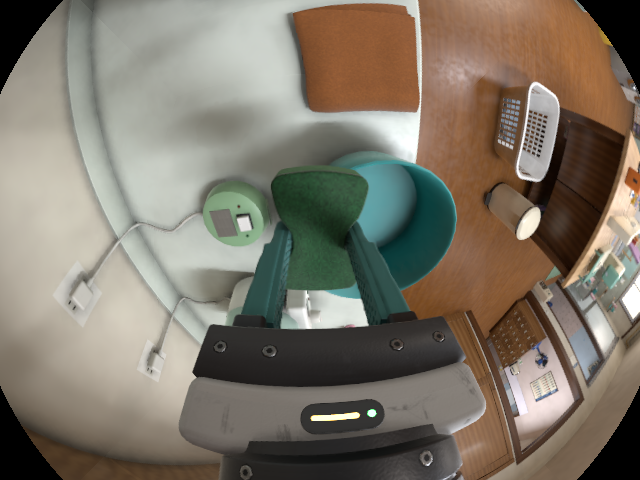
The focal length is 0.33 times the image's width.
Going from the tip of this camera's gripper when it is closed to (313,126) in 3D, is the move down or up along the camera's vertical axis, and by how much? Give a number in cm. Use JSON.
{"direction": "up", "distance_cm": 14.5}

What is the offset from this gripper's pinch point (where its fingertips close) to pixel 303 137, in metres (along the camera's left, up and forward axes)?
(0.021, 0.132, 0.099)

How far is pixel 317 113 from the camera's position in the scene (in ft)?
0.81

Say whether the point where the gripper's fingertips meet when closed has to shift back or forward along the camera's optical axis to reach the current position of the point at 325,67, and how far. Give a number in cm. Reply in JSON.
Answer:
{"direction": "forward", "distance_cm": 2.4}

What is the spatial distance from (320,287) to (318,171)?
9.3cm

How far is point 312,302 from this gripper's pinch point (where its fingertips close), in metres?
0.36

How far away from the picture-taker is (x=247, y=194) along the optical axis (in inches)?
11.15

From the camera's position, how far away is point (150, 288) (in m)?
0.37

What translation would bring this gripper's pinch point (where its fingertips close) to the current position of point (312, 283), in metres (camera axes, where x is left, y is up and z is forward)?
(0.004, -0.044, 0.002)

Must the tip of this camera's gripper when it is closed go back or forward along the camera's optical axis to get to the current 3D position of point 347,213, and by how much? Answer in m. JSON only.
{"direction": "back", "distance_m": 0.027}

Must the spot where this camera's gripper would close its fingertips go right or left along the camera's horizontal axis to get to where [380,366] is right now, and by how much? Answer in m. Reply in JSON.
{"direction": "right", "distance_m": 0.018}

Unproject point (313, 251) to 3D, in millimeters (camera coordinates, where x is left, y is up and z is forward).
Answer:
(5, -8, 155)

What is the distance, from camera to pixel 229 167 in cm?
28.6

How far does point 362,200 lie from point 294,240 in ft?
0.18

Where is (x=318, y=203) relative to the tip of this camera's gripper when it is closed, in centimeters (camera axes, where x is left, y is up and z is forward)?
(-0.1, 1.6, -3.1)

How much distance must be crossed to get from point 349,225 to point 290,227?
0.04 meters

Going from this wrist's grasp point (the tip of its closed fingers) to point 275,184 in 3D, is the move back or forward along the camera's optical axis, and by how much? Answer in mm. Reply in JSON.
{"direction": "back", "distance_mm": 39}

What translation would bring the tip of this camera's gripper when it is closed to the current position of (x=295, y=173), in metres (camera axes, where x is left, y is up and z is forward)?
(0.014, 0.033, -0.040)

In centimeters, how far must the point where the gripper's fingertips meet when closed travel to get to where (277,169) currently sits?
16.9

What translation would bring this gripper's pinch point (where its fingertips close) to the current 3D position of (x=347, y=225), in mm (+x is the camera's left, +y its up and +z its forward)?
(-21, 2, -23)
